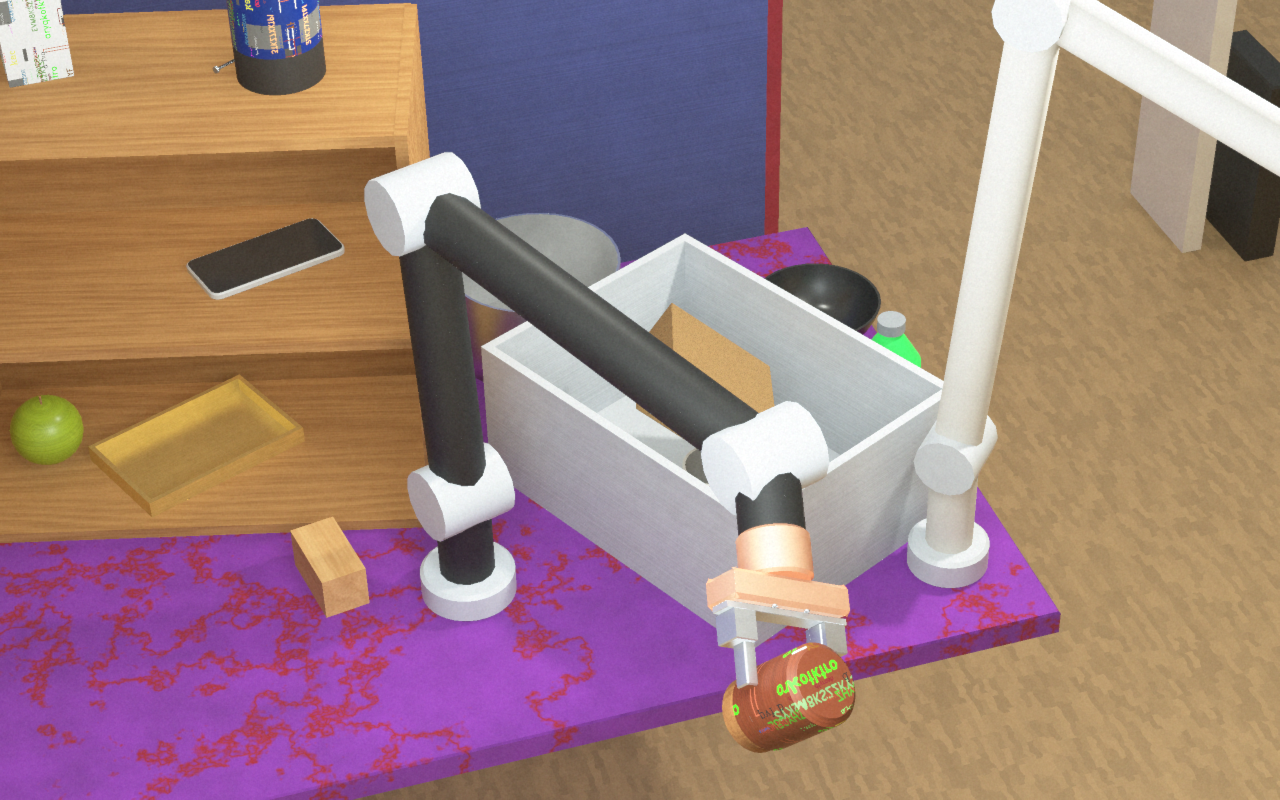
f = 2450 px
[INFO] the block located at (x=330, y=567) distance from lens: 2.50 m
[INFO] camera-to-tray located at (x=196, y=445) distance: 2.71 m
[INFO] the phone located at (x=264, y=258) depth beyond the jar located at (x=790, y=699): 0.61 m
[INFO] the surface at (x=947, y=732) distance from lens: 3.48 m
[INFO] depth to the surface at (x=60, y=89): 2.40 m
[INFO] true distance the surface at (x=467, y=330) to the block located at (x=330, y=567): 0.32 m
[INFO] estimated depth of the surface at (x=726, y=528): 2.39 m
